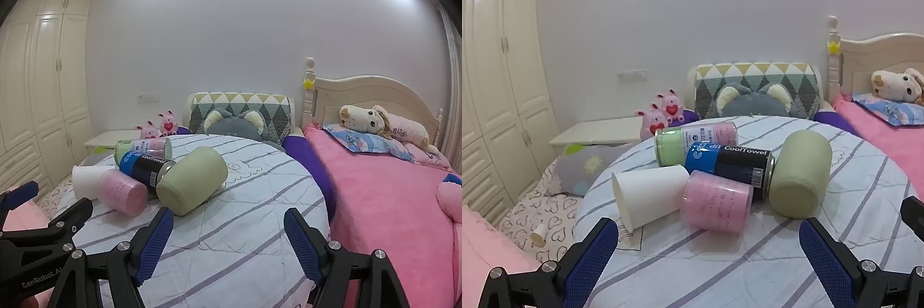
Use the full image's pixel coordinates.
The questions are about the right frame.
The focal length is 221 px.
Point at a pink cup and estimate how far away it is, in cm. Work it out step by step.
Pixel: (716, 202)
Edges: (683, 195), (747, 213)
Apparent span = √((747 - 683)² + (213 - 195)²) = 66 px
Physical span ≈ 6.7 cm
Distance from the camera = focal length · physical span / apparent span = 221 · 6.7 / 66 = 22.4 cm
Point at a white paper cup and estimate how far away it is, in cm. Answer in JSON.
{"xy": [649, 194], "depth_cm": 22.8}
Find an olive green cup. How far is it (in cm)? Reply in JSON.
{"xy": [800, 178], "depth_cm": 21.8}
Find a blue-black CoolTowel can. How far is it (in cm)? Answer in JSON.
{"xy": [730, 165], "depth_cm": 26.6}
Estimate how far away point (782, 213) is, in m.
0.243
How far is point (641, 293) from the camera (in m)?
0.169
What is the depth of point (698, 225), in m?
0.227
